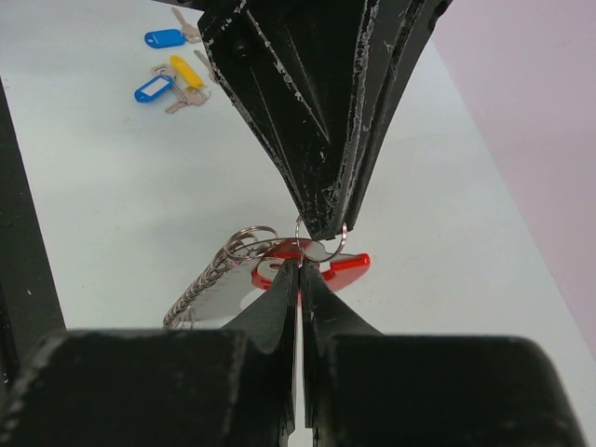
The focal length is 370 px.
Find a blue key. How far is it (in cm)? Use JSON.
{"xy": [166, 37], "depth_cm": 42.4}
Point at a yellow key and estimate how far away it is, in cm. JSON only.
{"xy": [177, 60], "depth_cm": 41.8}
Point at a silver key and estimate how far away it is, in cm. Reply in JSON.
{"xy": [187, 28], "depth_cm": 44.5}
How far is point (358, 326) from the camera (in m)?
0.081
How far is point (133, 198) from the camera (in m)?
0.350
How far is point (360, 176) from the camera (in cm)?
12.7
